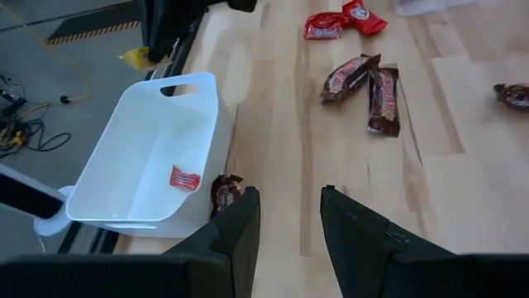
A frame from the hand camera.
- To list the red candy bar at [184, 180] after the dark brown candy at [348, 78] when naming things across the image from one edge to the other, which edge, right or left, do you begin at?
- Right
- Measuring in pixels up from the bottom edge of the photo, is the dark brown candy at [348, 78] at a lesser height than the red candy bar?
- No
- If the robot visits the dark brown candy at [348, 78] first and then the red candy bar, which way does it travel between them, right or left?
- Left
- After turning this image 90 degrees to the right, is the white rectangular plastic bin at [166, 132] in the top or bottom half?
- Top
